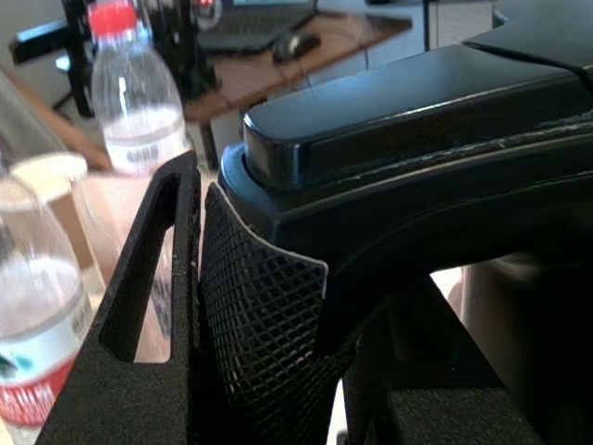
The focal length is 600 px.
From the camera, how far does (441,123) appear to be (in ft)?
0.27

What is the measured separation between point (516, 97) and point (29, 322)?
23.7 centimetres

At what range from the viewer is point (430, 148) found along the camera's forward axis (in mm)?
80

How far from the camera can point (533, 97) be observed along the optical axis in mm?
82

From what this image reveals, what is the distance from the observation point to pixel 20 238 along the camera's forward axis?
0.826 feet

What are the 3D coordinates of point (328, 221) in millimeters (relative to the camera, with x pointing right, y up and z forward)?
(4, 0, 76)

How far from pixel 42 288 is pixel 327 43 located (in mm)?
969

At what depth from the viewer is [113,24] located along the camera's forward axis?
1.285 feet

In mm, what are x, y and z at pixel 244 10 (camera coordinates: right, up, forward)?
(-117, 468, 1319)

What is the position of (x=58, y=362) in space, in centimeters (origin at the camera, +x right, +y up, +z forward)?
(-11.1, -6.5, 27.0)

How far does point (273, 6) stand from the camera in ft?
4.28

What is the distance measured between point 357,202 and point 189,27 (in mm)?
939

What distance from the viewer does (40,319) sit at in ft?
0.85

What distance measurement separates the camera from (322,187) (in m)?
0.08

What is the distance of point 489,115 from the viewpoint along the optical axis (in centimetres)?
8.1
